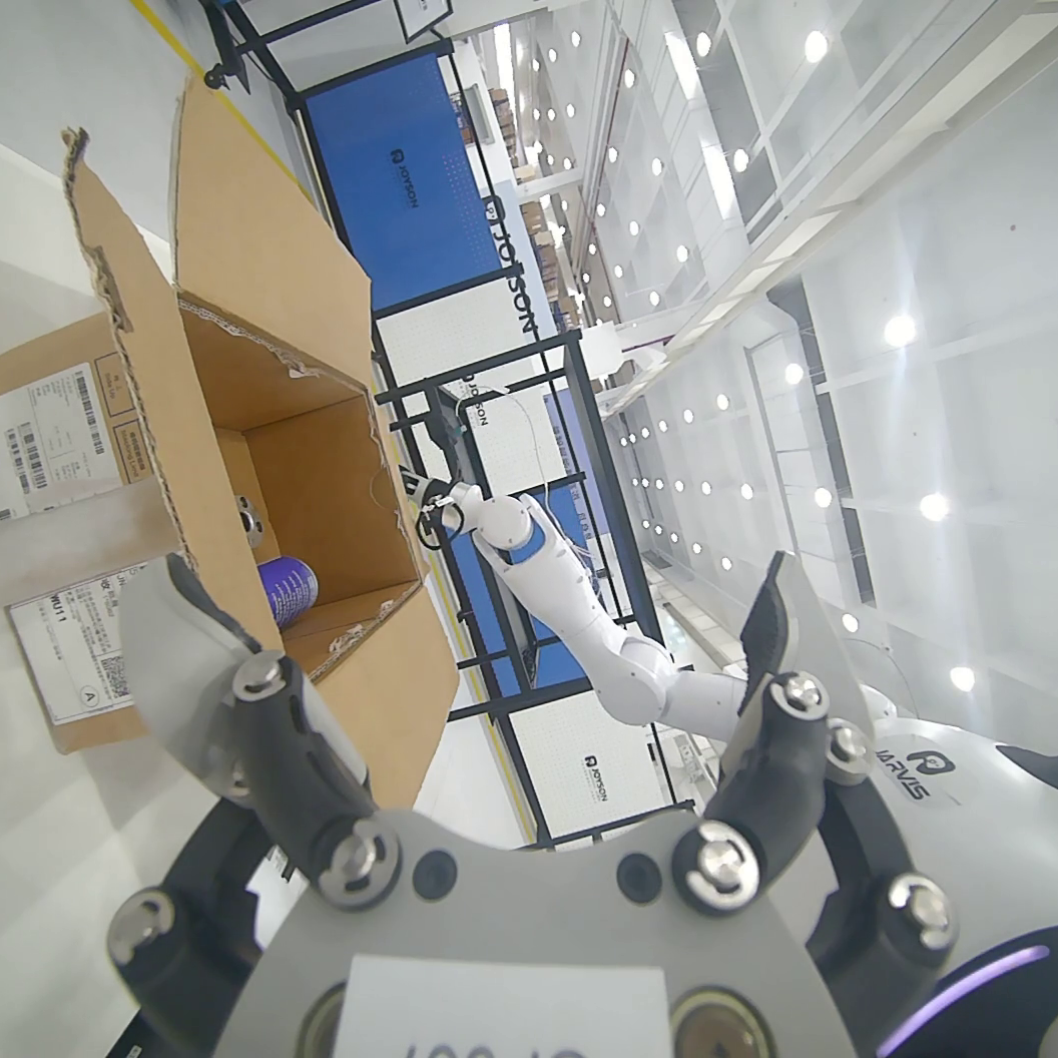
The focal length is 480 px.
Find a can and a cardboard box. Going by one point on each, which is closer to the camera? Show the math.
Can: pixel (290, 582), depth ~ 44.4 cm
Cardboard box: pixel (231, 384), depth ~ 40.1 cm
Depths: 40.1 < 44.4
Answer: cardboard box
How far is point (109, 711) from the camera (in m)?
0.263
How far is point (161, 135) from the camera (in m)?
1.544
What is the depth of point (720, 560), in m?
6.179
